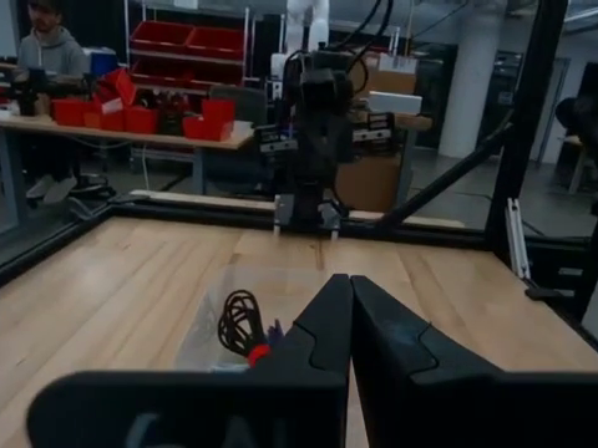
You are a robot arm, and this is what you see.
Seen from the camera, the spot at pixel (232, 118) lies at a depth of 98.2 in.
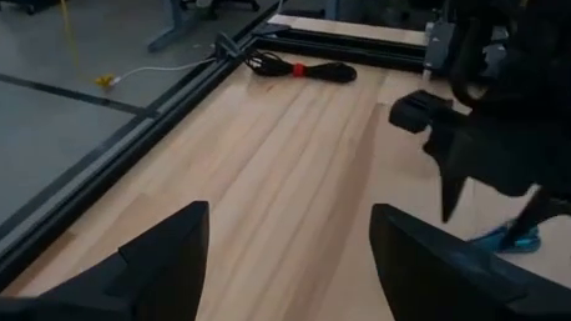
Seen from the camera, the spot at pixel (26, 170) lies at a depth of 75.9 in.
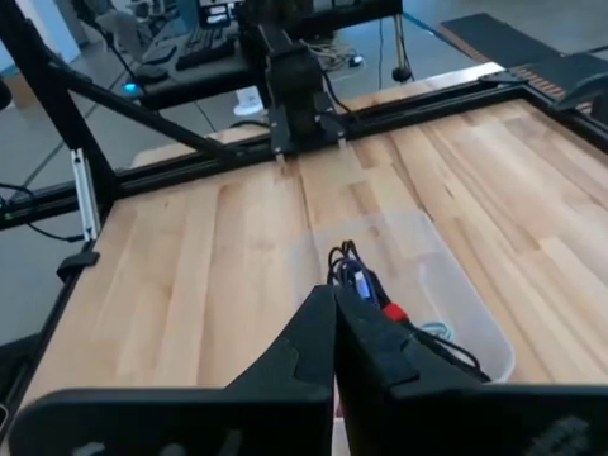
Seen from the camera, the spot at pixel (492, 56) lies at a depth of 119.6 in.
